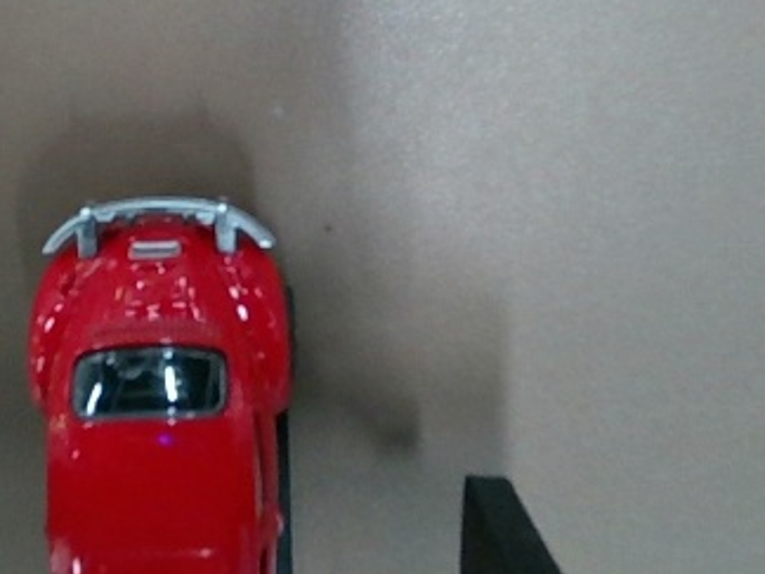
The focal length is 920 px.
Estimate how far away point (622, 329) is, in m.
0.177
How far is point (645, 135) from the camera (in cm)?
17.0
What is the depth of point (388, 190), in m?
0.171
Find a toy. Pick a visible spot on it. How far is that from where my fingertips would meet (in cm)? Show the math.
Where the fingertips would meet: at (203, 499), depth ≈ 16.4 cm
Toy: at (159, 353), depth ≈ 13.6 cm
Forward = object depth - fingertip depth = 13.6 - 16.4 = -2.8 cm
Right of the fingertips ≈ -0.5 cm
Down from the fingertips ≈ -3.2 cm
Straight-line distance = sqrt(forward^2 + right^2 + down^2) = sqrt((-2.8)^2 + (-0.5)^2 + (-3.2)^2) = 4.3 cm
